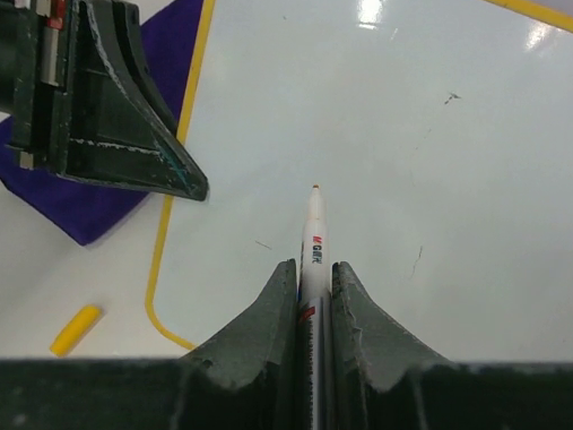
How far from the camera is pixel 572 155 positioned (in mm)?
218

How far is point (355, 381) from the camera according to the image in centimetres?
6.7

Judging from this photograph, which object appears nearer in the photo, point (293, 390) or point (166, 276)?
point (293, 390)

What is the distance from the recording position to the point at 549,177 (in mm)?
224

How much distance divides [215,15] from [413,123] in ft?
0.383

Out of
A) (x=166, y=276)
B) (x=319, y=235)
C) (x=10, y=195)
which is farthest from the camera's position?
(x=10, y=195)

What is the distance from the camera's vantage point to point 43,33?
0.808ft

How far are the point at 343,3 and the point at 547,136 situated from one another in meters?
0.115

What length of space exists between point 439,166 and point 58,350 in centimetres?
30.3

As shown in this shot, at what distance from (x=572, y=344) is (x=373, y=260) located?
115 mm

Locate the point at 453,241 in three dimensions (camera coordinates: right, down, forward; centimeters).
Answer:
(8.9, 1.4, 25.3)

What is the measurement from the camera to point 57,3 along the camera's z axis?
0.243 meters

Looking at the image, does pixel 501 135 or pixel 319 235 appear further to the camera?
pixel 501 135

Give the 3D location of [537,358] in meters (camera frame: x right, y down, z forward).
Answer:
(0.139, 0.079, 0.260)

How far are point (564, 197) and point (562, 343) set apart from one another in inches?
3.28

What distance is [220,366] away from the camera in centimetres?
7.3

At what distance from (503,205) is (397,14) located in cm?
10.6

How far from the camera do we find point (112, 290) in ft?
1.301

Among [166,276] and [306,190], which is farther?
[166,276]

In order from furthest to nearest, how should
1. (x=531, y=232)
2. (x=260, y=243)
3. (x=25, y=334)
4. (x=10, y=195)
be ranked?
(x=10, y=195) > (x=25, y=334) > (x=260, y=243) > (x=531, y=232)

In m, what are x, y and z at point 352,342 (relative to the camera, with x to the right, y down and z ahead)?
(0.012, 0.022, 0.085)

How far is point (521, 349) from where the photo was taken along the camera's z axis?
26.2 centimetres

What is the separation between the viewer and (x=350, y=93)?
9.65 inches
